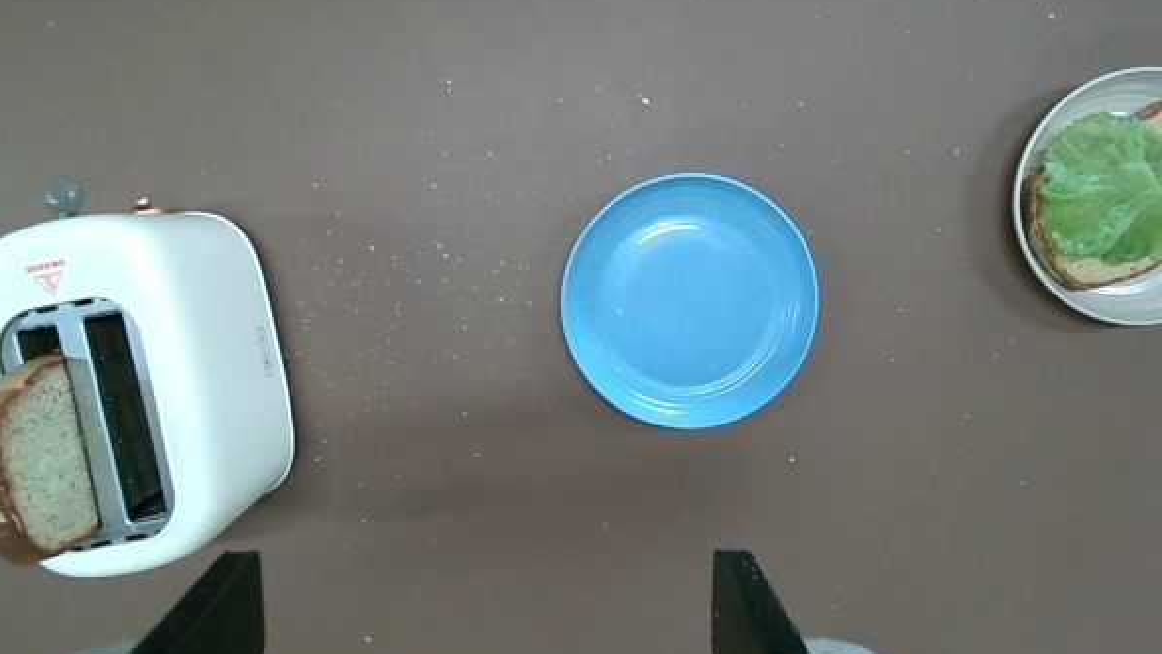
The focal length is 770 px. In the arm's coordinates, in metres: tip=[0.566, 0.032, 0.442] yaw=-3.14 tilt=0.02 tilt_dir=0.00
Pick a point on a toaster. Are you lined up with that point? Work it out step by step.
Toaster: pixel (148, 298)
Where the gripper would land: (539, 306)
Error right in the image ~ -0.229 m
Error up in the image ~ 0.029 m
Image right, in the arm's axes = (cos(yaw), sin(yaw)) = (cos(-3.14), sin(-3.14)) = (-1.000, -0.002)
Image up, in the arm's axes = (-sin(yaw), cos(yaw)) = (0.002, -1.000)
Move = error right * image right + error up * image up = -0.229 * (-1.000, -0.002) + 0.029 * (0.002, -1.000) = (0.229, -0.029) m
Goal = tip + move = (0.566, 0.032) + (0.229, -0.029) = (0.795, 0.003) m
Length of the move = sqrt(0.229**2 + (-0.029)**2) = 0.231 m
Lined up (within 0.02 m)? 0.231 >= 0.02, so no
